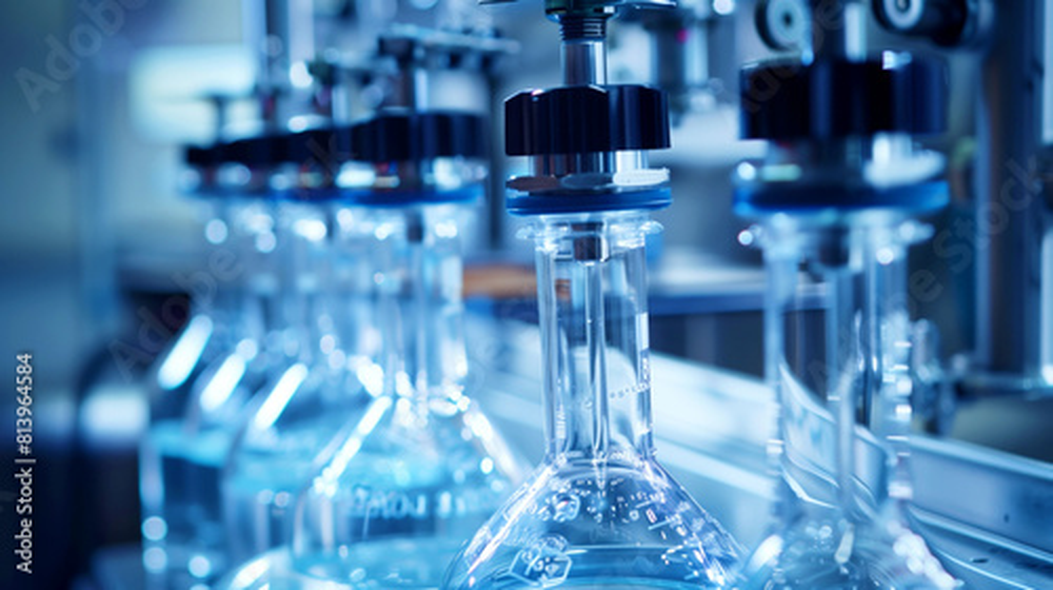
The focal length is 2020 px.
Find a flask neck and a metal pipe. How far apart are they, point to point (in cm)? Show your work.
Flask neck: at (841, 361), depth ≈ 59.1 cm
Metal pipe: at (584, 51), depth ≈ 61.0 cm
Gap across the image ≈ 11.9 cm
Depth gap = 61.0 - 59.1 = 1.9 cm
Total distance = √(gap across the image² + depth gap²) = √(11.9² + 1.9²) = 12.1 cm
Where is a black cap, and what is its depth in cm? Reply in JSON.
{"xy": [843, 97], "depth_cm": 53.8}
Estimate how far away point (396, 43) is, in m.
0.81
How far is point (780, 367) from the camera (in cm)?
60.8
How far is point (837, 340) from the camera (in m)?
0.59
